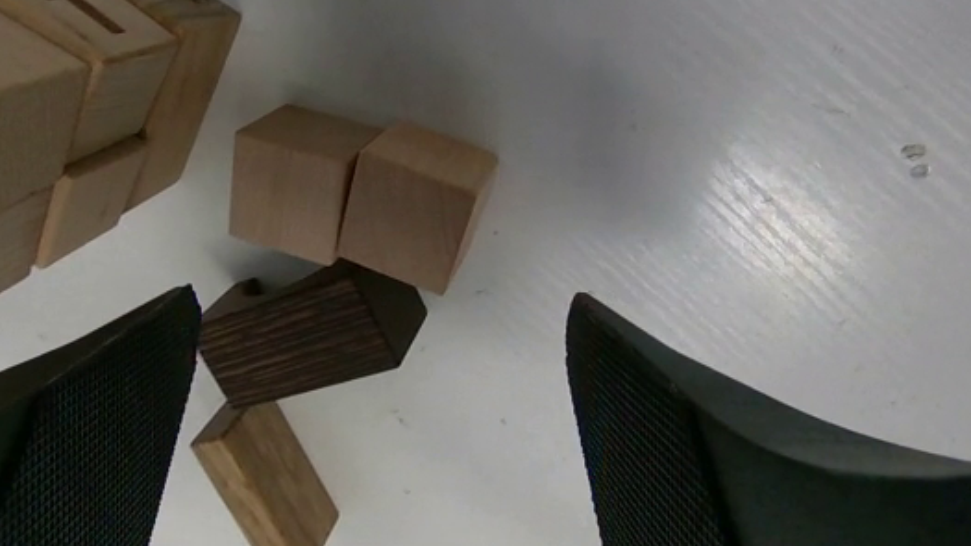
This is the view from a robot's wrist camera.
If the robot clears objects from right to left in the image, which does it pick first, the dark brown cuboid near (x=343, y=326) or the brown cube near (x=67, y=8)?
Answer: The dark brown cuboid
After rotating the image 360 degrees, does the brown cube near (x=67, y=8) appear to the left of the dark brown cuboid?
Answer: Yes
